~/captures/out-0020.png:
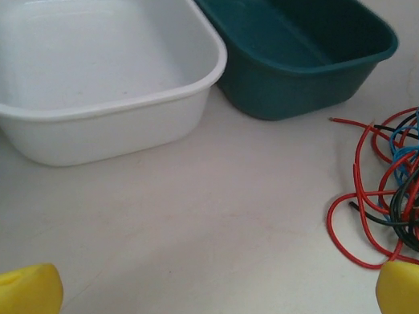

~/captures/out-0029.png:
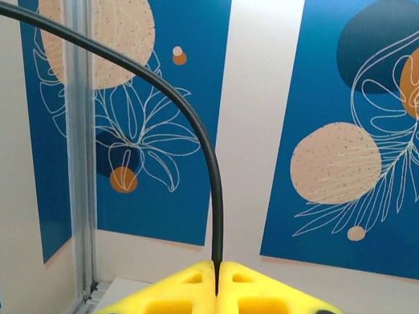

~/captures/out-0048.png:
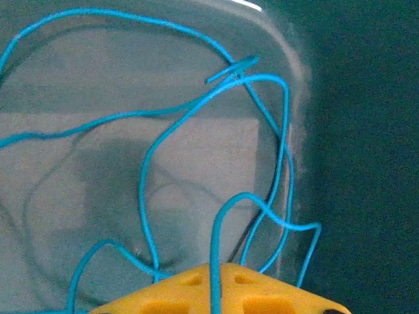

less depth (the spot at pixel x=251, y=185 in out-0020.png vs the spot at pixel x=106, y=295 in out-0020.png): the spot at pixel x=106, y=295 in out-0020.png
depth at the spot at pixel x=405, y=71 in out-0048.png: 10.1 cm
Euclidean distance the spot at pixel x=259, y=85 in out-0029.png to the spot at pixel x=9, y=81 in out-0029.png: 39.7 cm
